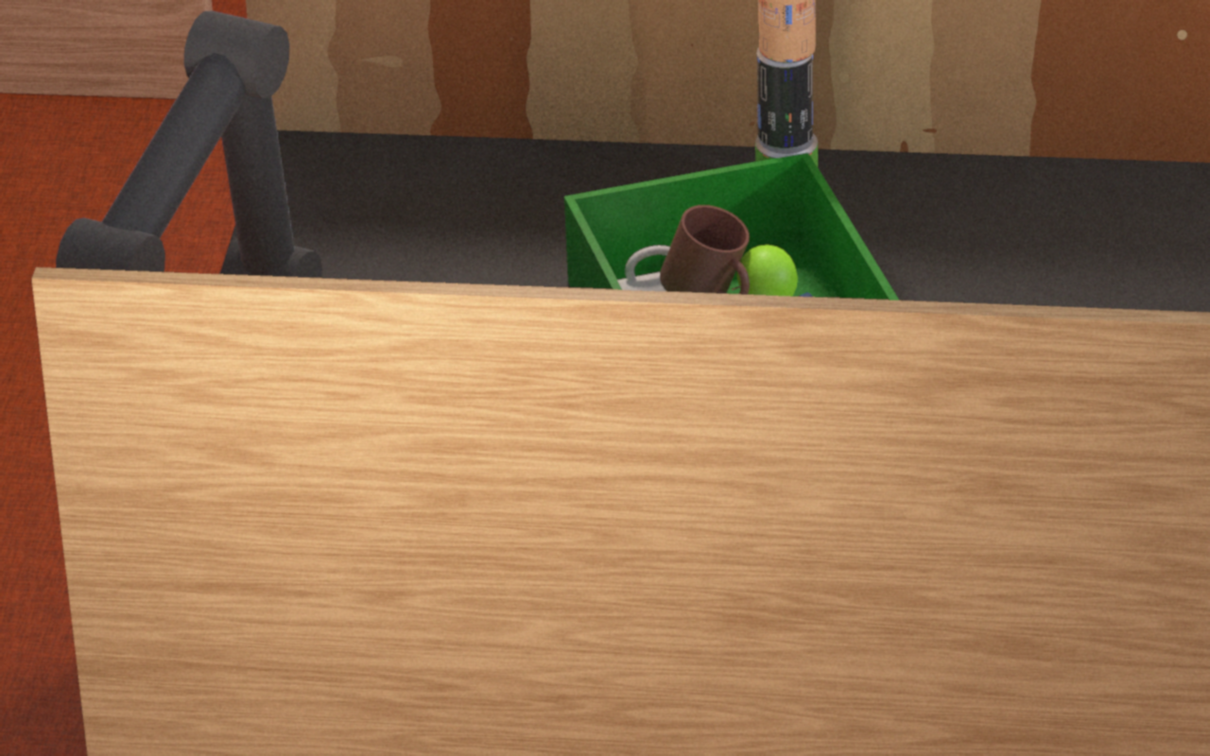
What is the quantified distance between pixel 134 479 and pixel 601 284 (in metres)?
0.789

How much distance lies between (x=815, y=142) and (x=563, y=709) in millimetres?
978

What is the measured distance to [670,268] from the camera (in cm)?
543.8

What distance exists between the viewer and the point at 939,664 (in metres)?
4.899

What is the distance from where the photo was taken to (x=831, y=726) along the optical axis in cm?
496.1

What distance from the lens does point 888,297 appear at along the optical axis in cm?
538.5

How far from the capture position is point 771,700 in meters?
4.950

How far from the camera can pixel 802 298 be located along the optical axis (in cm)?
467.7

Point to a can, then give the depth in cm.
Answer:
(785, 103), 562.0 cm

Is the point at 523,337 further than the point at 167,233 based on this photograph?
No

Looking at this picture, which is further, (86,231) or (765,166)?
(765,166)

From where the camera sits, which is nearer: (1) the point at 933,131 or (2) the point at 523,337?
(2) the point at 523,337

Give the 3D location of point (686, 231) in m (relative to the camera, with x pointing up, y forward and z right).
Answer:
(0.167, 5.404, 0.093)

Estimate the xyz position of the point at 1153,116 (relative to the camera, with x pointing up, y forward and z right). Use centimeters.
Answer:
(31.7, 578.8, 66.7)

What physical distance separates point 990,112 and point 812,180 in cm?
31.8

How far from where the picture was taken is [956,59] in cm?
577.2

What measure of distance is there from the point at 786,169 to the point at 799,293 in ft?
0.492

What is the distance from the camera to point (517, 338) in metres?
4.721
